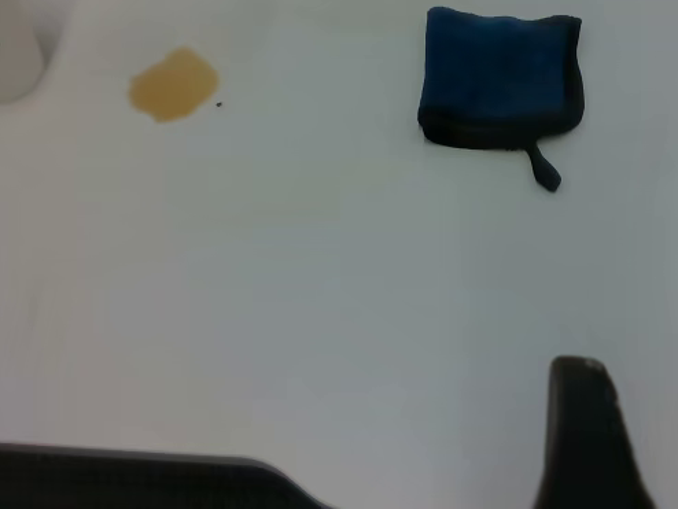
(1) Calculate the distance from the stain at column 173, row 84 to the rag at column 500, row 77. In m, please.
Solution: About 0.235 m apart.
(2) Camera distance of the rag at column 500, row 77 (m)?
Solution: It's roughly 0.582 m from the lens.
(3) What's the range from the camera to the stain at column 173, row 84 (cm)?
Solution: 60.5 cm or so.
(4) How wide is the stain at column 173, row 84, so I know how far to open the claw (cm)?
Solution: 6.0 cm
